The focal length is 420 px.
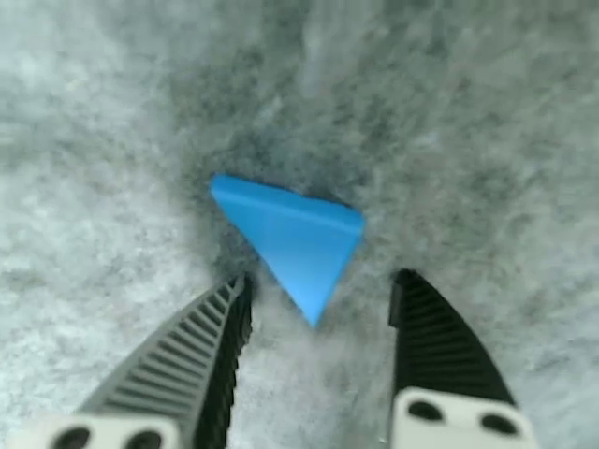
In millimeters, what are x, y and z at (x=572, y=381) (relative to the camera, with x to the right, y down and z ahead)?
(105, 60, 161)

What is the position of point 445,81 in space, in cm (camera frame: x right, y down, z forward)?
(3.3, -3.2, 9.5)

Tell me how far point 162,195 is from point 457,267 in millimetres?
86

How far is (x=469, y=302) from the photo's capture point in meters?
0.133

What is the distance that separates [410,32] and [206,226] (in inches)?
2.61

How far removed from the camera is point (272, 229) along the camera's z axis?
10.9 cm

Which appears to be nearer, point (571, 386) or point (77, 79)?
point (77, 79)

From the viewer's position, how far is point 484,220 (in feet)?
0.382

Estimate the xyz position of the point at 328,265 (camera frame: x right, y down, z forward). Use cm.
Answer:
(0.9, 1.1, 11.6)

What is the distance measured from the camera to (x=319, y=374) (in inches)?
5.79

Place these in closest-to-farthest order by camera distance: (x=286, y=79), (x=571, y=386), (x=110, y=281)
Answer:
(x=286, y=79), (x=110, y=281), (x=571, y=386)

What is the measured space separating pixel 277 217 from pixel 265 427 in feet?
0.317

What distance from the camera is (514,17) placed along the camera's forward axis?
0.289 ft

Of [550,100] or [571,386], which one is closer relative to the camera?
[550,100]

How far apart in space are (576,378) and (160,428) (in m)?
0.158

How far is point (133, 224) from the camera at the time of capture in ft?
0.355

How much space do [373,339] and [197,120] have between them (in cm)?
9.0

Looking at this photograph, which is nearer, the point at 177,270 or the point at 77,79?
the point at 77,79

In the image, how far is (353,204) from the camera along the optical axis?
11.1 centimetres

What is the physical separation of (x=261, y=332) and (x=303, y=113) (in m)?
0.071

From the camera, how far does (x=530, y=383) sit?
15.9 centimetres

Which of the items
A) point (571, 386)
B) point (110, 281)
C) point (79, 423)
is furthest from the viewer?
point (571, 386)

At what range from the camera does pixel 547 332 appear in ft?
0.473
